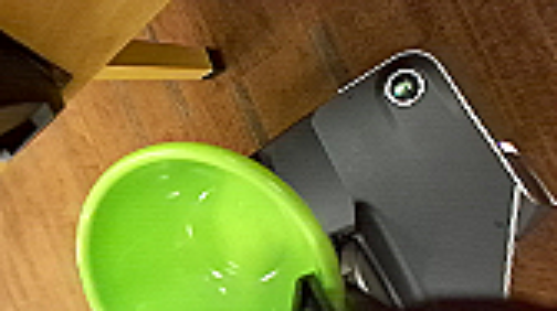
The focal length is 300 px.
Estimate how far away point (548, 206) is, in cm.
42.1
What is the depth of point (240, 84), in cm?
99.3
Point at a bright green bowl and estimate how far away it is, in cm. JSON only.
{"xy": [200, 236], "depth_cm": 17.0}
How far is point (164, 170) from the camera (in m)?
0.147
